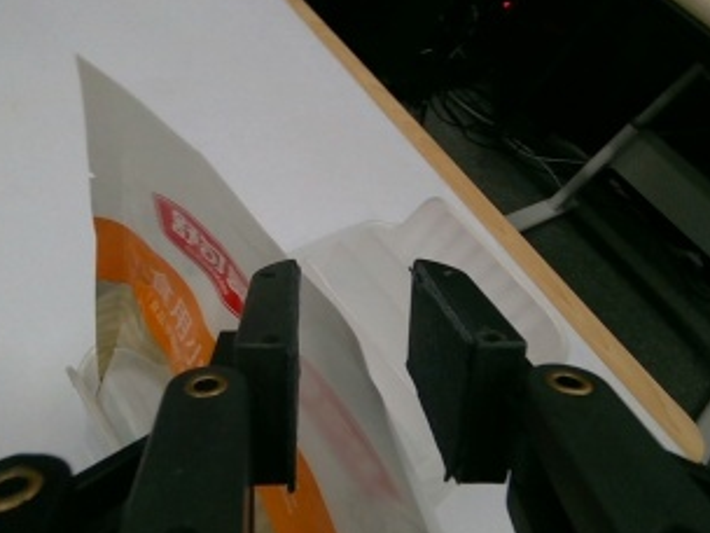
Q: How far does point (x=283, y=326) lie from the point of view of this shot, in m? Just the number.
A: 0.077
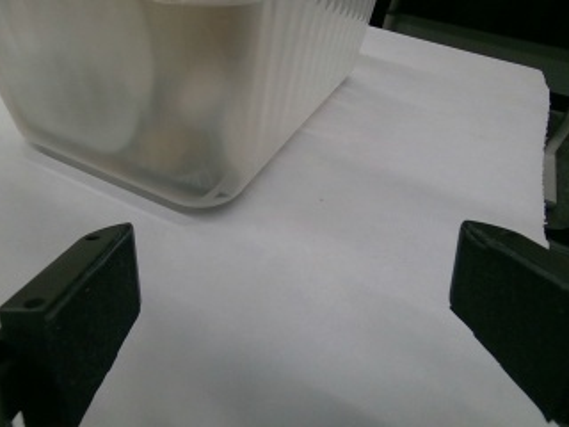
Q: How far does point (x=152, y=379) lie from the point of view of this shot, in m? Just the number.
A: 0.122
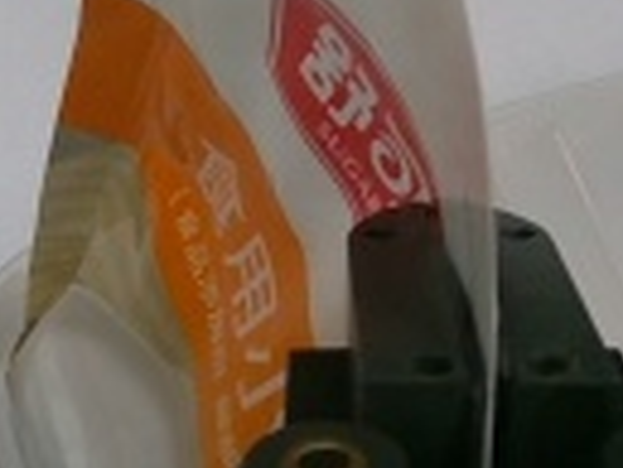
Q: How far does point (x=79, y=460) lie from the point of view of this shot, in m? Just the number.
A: 0.244
